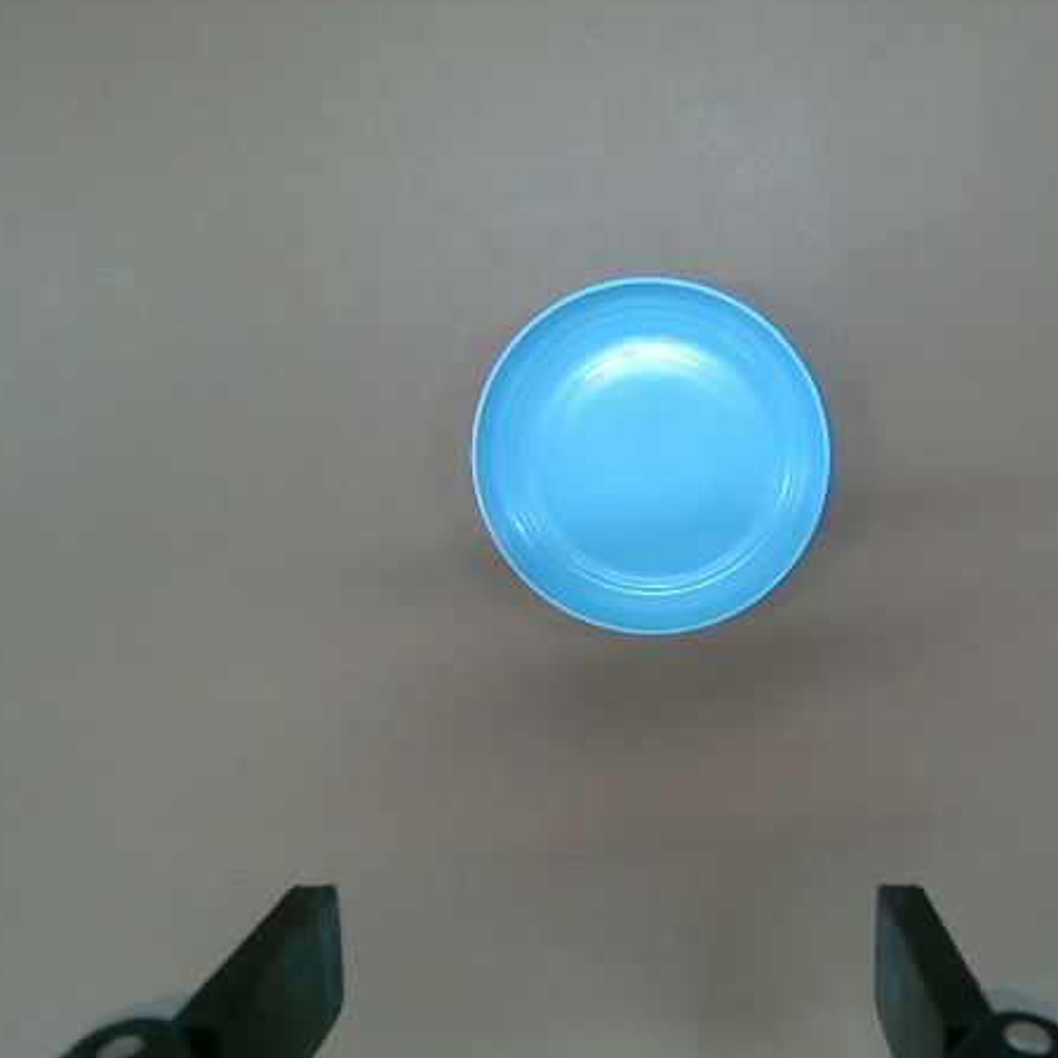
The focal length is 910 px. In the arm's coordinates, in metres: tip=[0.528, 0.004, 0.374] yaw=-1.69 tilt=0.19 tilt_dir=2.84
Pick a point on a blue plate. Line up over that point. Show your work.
Blue plate: at (652, 426)
Spot straight below the gripper: (672, 491)
Offset right in the image ≈ -0.010 m
Offset up in the image ≈ 0.037 m
Image right, in the arm's axes = (cos(yaw), sin(yaw)) = (cos(-1.69), sin(-1.69)) = (-0.119, -0.993)
Image up, in the arm's axes = (-sin(yaw), cos(yaw)) = (0.993, -0.119)
Move = offset right × image right + offset up × image up = -0.010 × (-0.119, -0.993) + 0.037 × (0.993, -0.119) = (0.038, 0.006) m
Target = tip + move = (0.528, 0.004) + (0.038, 0.006) = (0.566, 0.010) m
Length of the move = √(0.038² + 0.006²) = 0.038 m
Already lined up (within 0.02 m)? 0.038 ≥ 0.02, so no
